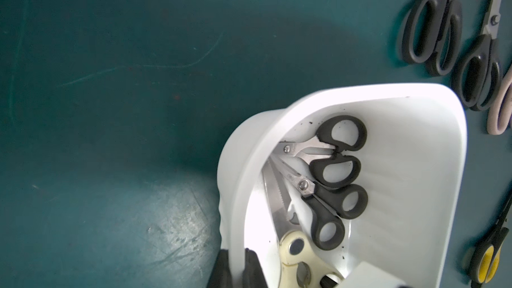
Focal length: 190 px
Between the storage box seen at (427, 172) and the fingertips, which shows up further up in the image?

The storage box seen at (427, 172) is further up in the image.

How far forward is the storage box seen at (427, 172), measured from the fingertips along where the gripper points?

Approximately 5 cm.

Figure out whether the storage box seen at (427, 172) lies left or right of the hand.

Confirmed: right.

